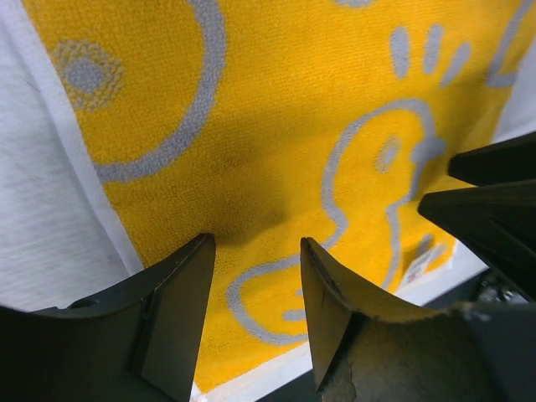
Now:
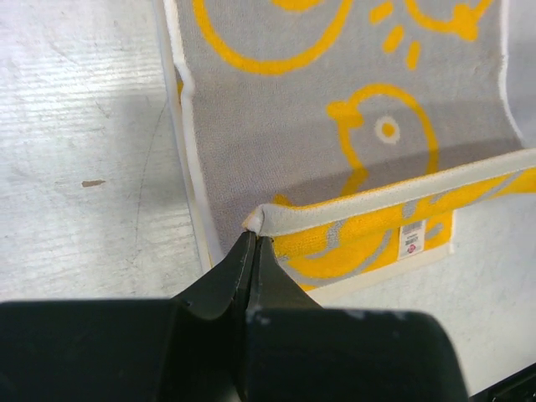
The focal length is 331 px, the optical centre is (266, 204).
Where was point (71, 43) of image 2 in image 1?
out of view
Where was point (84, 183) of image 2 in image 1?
out of view
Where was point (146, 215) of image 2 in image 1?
out of view
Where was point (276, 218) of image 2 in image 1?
moved
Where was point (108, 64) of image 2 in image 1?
out of view
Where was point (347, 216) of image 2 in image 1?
moved
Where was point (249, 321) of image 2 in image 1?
on the gripper
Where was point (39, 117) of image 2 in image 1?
out of view
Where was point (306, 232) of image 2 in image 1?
moved
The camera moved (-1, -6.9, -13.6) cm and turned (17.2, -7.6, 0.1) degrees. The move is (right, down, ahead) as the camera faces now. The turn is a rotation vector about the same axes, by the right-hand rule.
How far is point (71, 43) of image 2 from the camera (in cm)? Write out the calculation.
Match in image 1: out of view, so can't triangulate
Depth by eye ≈ 17.4 cm
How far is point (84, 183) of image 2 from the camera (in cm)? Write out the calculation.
Match in image 1: out of view, so can't triangulate
Depth by eye ≈ 19.3 cm
